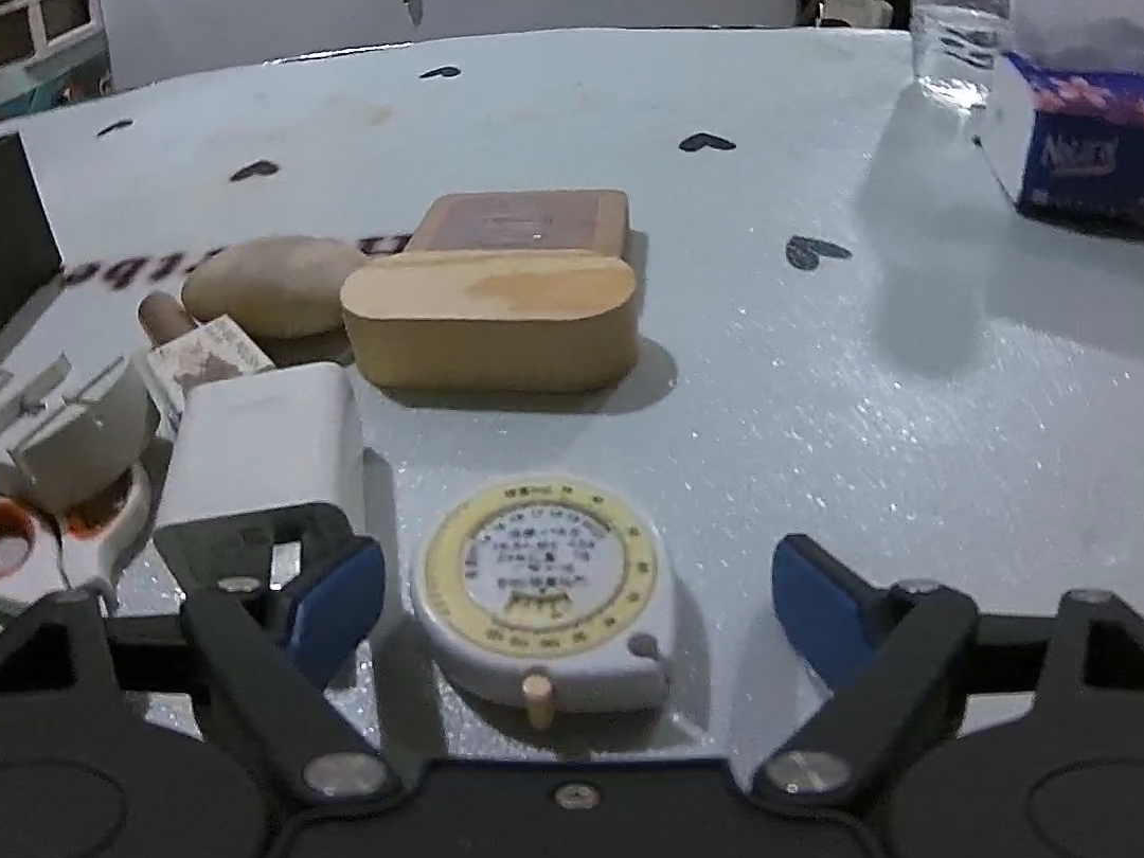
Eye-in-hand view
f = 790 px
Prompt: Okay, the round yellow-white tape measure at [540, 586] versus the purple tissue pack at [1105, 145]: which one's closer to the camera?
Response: round yellow-white tape measure

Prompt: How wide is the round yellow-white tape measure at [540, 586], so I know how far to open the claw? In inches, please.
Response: 1.8

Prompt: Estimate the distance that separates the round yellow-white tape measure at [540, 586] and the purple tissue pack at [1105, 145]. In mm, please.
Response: 285

